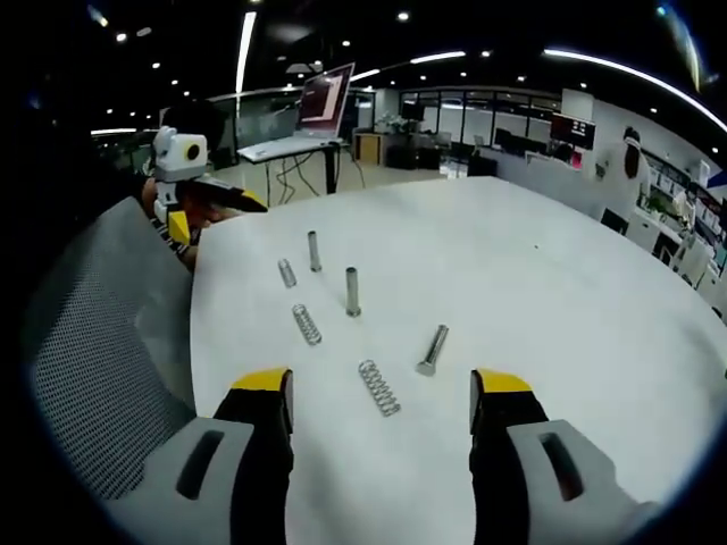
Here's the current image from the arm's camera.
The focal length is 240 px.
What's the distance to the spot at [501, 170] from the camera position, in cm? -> 369.7 cm
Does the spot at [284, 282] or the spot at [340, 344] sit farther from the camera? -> the spot at [284, 282]
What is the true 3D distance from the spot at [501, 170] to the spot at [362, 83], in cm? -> 378.1 cm
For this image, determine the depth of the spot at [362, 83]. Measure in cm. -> 448.8 cm
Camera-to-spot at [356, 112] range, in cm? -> 483.7 cm
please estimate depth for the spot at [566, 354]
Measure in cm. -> 19.6 cm
